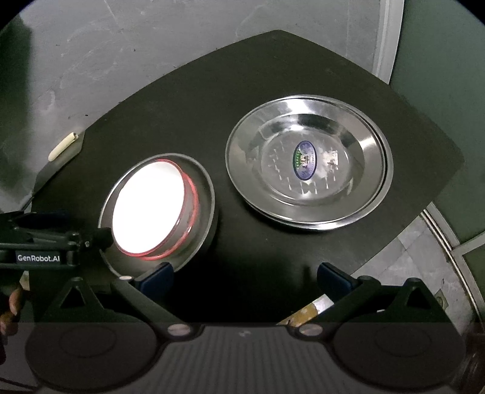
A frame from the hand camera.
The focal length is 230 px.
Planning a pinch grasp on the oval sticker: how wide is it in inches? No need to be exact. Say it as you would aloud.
One inch

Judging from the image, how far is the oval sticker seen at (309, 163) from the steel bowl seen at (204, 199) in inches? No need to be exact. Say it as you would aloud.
Five inches

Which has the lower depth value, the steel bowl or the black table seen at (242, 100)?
The steel bowl

